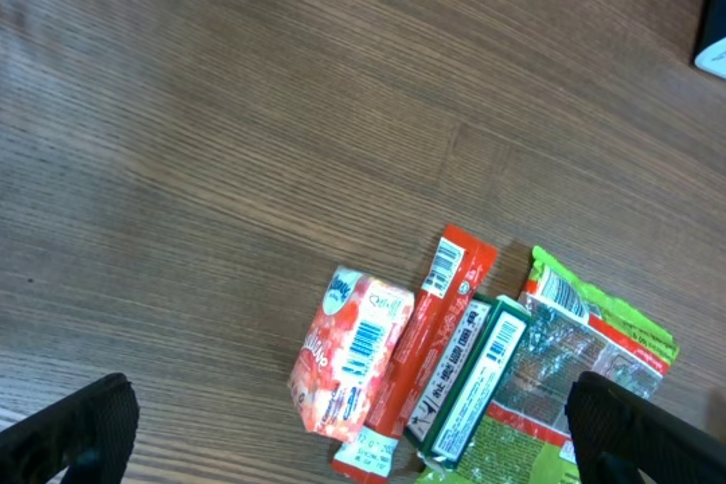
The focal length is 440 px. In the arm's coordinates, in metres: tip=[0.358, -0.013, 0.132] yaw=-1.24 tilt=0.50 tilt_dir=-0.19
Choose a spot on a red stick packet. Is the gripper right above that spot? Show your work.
Red stick packet: at (465, 256)
Going straight down, the gripper lands at: (281, 297)
Error right in the image ≈ 0.105 m
Error up in the image ≈ 0.023 m
Image right, in the arm's axes = (cos(yaw), sin(yaw)) = (cos(-1.24), sin(-1.24)) = (0.325, -0.946)
Image up, in the arm's axes = (-sin(yaw), cos(yaw)) = (0.946, 0.325)
Move = error right × image right + error up × image up = 0.105 × (0.325, -0.946) + 0.023 × (0.946, 0.325) = (0.056, -0.092) m
Target = tip + move = (0.358, -0.013) + (0.056, -0.092) = (0.414, -0.105) m
Distance to move = √(0.056² + (-0.092)²) = 0.108 m
Lined up (within 0.02 m)? 0.108 ≥ 0.02, so no
